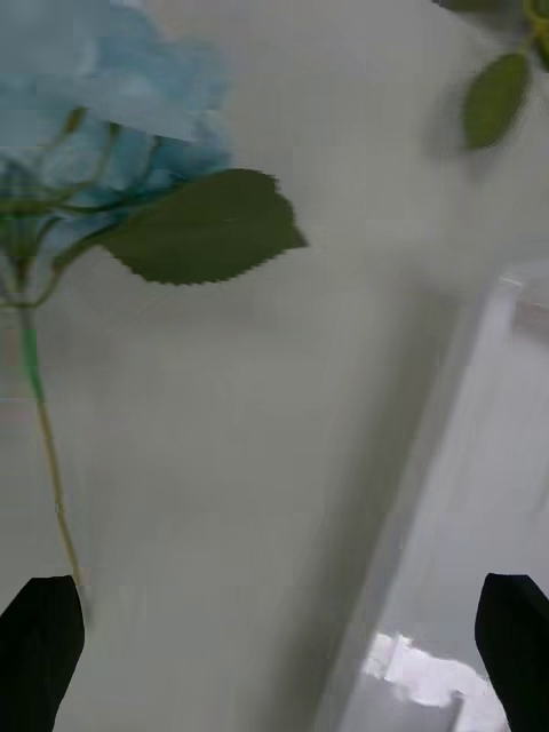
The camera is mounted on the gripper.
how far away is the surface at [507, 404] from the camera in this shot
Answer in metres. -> 0.228 m, roughly.
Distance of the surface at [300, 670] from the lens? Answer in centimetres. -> The depth is 24.5 cm.
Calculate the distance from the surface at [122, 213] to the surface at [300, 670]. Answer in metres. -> Looks like 0.249 m.
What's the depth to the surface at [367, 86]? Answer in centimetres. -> 21.2 cm.
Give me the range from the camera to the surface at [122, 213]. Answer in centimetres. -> Somewhere near 17.0 cm.
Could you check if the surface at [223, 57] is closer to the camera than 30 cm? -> Yep.
